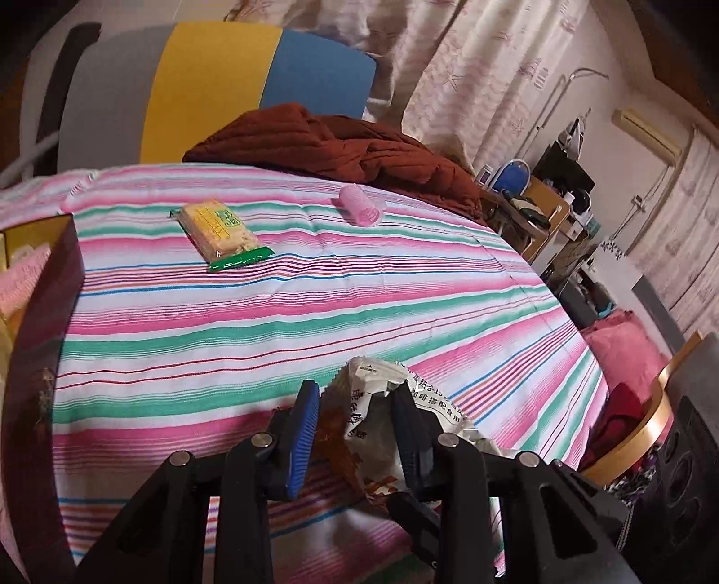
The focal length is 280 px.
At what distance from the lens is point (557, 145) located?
1.397m

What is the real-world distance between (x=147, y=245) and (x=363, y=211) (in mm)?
252

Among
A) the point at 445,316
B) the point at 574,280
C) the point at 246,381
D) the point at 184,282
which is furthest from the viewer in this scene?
the point at 574,280

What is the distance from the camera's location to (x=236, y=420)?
13.8 cm

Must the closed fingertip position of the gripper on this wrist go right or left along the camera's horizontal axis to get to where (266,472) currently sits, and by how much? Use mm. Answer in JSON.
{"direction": "left", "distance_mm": 25}

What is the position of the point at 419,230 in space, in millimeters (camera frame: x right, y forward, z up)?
(106, 418, 133)

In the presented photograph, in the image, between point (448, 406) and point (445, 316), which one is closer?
point (448, 406)

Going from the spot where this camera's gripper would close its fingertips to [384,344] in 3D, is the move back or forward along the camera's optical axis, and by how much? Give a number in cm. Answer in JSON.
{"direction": "forward", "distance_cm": 9.4}

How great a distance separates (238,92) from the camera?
58.9 centimetres

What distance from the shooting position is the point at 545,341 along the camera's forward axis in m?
0.345

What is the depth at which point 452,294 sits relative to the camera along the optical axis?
324 mm

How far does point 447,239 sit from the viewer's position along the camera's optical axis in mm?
446

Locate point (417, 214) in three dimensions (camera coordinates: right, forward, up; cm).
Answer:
(11.6, 46.6, 18.0)

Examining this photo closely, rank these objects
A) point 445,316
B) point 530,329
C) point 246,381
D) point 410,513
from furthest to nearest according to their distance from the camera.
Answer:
point 530,329, point 445,316, point 246,381, point 410,513

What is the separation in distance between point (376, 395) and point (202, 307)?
5.57 inches

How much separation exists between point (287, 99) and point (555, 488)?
100.3cm

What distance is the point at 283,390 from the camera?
0.164 meters

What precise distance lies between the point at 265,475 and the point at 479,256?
485 millimetres

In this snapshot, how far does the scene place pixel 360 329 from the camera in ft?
0.741

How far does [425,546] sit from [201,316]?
0.189m

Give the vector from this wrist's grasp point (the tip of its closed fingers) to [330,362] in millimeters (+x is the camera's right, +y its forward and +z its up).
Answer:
(-15, 62, 1)

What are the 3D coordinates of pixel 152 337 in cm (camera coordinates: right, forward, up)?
(-13.2, 14.6, -1.5)

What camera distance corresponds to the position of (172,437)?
11.4 centimetres

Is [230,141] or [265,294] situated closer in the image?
[265,294]

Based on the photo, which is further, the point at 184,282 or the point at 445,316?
the point at 445,316

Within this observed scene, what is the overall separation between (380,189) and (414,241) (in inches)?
7.65

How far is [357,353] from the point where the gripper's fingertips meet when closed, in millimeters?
77
